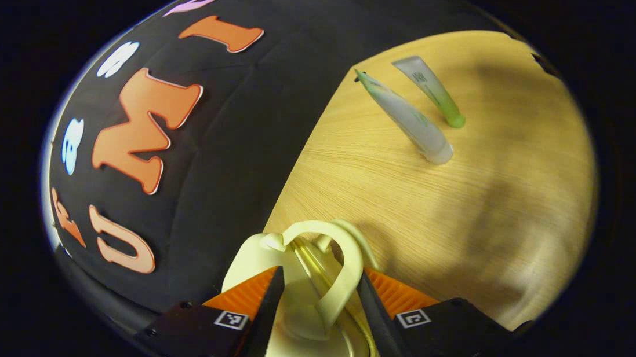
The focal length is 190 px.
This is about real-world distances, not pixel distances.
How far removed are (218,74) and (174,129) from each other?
0.766 ft

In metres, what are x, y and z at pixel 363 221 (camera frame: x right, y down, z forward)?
(0.075, 0.080, 0.287)

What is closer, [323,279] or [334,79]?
[323,279]

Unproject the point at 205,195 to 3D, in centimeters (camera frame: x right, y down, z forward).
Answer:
(-34.9, 5.4, 49.8)

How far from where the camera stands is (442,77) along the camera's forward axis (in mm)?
257

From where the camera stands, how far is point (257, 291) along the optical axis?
95 mm

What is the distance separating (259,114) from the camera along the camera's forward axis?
20.94 inches

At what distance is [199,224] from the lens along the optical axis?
1.644 feet

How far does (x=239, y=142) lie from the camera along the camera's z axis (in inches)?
20.54

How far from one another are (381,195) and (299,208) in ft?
0.874

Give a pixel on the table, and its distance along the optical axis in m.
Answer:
(468,210), 0.157 m

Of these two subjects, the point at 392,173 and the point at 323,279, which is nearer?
the point at 323,279

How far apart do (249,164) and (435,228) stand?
52.7cm

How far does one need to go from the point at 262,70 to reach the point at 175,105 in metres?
0.304

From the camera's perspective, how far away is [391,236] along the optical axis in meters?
0.231

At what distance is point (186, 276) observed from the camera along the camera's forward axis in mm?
487

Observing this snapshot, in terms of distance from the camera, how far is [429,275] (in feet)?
0.517

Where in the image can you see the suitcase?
(301, 349)

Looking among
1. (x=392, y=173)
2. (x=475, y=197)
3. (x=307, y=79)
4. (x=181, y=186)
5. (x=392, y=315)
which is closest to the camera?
(x=392, y=315)
